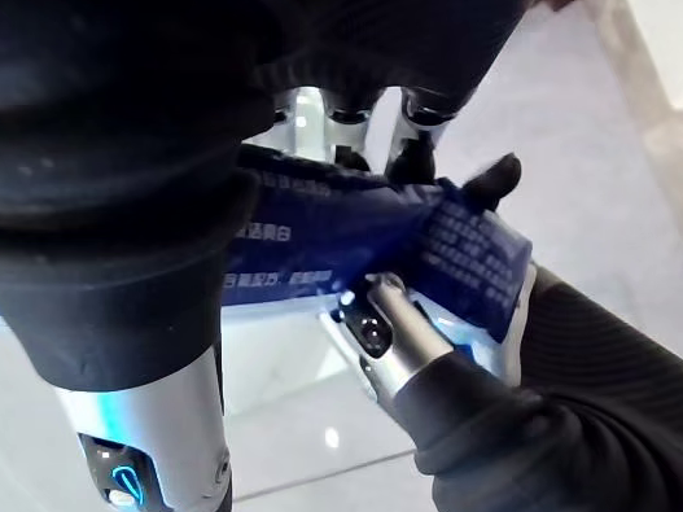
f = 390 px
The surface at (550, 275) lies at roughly 0.191m from the camera.
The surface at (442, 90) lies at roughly 0.087m from the camera.
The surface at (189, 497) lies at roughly 0.090m from the camera.
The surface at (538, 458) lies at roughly 0.114m from the camera.
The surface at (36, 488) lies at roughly 0.918m from the camera.
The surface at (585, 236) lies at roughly 0.543m from the camera.
